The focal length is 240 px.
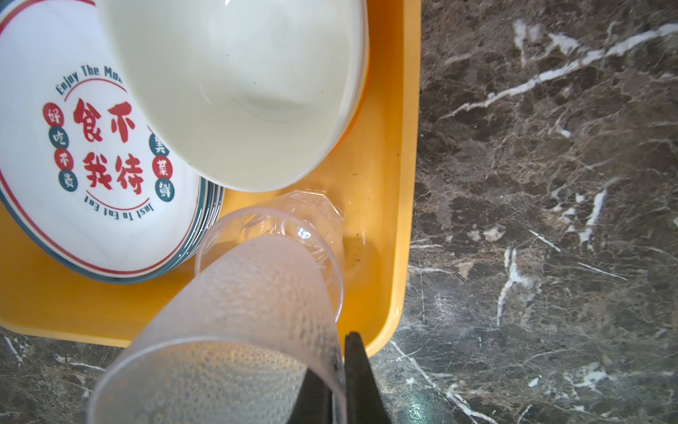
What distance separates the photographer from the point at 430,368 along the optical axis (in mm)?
237

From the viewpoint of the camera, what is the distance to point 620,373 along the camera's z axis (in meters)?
0.211

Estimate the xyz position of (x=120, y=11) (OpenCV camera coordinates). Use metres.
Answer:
(-0.093, -0.080, 0.101)

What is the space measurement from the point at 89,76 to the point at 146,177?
0.078 metres

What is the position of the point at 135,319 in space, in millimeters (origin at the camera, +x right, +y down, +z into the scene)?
(-169, 84, 200)

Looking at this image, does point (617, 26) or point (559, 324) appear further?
point (559, 324)

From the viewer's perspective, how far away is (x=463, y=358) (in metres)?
0.230

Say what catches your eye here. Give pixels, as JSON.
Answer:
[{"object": "clear cup", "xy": [312, 220]}, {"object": "bin floor", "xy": [386, 220]}]

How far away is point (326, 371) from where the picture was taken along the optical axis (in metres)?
0.072

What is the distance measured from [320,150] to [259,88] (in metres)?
0.078

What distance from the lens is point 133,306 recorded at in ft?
0.699

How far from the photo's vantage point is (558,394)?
225mm

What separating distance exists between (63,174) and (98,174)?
36mm

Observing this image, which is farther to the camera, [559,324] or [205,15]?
[559,324]

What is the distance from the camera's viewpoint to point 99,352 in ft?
0.981

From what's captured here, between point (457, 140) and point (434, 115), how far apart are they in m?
0.025

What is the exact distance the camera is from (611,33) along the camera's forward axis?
155 millimetres

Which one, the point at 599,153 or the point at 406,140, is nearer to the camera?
the point at 406,140
